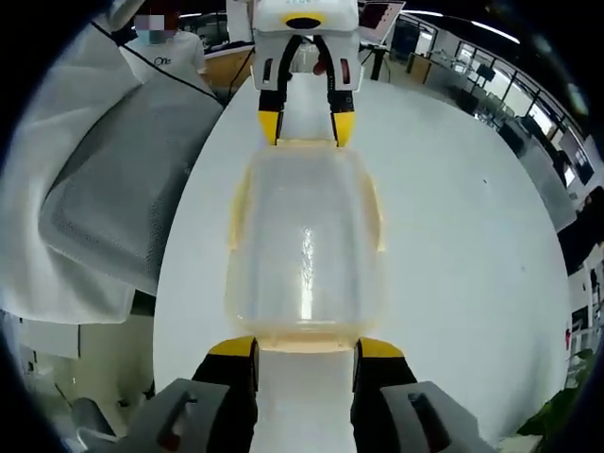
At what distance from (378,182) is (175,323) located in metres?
0.32

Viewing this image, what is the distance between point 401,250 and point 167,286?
0.28 metres

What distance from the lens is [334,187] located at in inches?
9.47

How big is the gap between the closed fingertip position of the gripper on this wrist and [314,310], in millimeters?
56

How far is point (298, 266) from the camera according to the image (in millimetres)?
201

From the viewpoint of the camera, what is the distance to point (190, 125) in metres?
0.30

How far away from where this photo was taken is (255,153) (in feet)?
0.93

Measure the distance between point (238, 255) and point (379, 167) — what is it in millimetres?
237

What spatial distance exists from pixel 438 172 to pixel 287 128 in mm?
284

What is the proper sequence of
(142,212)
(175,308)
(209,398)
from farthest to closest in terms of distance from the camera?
(142,212), (175,308), (209,398)

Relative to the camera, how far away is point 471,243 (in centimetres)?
22.1

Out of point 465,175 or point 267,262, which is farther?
point 465,175

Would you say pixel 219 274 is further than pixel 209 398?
Yes

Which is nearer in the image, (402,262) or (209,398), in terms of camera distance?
(209,398)

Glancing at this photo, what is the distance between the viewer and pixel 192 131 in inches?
11.99

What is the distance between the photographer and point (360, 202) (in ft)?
0.76

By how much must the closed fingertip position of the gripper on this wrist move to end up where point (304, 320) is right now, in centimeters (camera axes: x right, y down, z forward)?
(-1.1, 1.9, 4.9)

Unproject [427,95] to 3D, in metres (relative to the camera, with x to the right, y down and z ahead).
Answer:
(0.481, -0.567, 0.504)

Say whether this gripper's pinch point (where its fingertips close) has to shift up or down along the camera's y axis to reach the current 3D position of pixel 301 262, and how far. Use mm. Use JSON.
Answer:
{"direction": "up", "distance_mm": 33}

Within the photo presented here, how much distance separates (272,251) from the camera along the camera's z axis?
208mm

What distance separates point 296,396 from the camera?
0.15 meters

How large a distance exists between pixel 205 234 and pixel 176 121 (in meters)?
0.26

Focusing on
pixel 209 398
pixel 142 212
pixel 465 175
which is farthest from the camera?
pixel 465 175

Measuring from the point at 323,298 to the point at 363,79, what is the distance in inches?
27.89

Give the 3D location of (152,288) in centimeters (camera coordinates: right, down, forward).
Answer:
(-18.6, 5.8, 18.8)

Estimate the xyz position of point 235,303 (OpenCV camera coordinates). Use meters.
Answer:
(-0.068, 0.062, 0.185)

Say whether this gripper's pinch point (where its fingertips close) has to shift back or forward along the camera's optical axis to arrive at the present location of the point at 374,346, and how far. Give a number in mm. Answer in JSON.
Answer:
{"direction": "back", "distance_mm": 41}
